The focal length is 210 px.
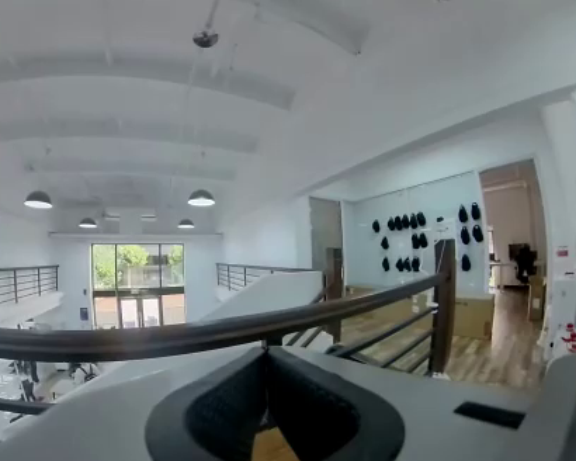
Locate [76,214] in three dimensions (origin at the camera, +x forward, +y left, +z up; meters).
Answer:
(4.573, 6.278, 0.604)

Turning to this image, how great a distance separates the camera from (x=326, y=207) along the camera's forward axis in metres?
4.258

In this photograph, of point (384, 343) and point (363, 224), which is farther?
point (363, 224)

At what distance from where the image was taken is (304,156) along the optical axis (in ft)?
10.533

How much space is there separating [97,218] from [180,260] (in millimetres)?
2948

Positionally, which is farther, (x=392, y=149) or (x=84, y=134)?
(x=84, y=134)

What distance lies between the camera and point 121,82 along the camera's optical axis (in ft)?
7.006

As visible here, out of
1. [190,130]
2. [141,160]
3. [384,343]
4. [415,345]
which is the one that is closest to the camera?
[415,345]

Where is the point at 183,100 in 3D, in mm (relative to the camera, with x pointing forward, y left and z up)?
(2860, 1604, 2110)

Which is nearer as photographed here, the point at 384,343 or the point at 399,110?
the point at 399,110

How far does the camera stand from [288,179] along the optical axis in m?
3.547

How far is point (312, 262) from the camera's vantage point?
3862 mm

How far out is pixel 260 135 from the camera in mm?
4242

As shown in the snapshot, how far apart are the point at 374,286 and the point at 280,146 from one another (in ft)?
10.651

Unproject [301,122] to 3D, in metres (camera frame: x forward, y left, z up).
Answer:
(3.203, -0.235, 1.703)

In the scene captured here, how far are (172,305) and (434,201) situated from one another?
740.4 centimetres

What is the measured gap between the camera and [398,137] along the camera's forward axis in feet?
6.499

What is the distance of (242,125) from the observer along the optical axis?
12.528 feet

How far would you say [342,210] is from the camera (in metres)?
4.469

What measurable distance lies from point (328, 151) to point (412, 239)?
85.84 inches

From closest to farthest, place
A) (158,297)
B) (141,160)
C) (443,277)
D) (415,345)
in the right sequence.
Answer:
(415,345), (443,277), (141,160), (158,297)

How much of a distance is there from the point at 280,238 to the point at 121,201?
500.5cm

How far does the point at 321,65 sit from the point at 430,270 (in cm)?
353.4
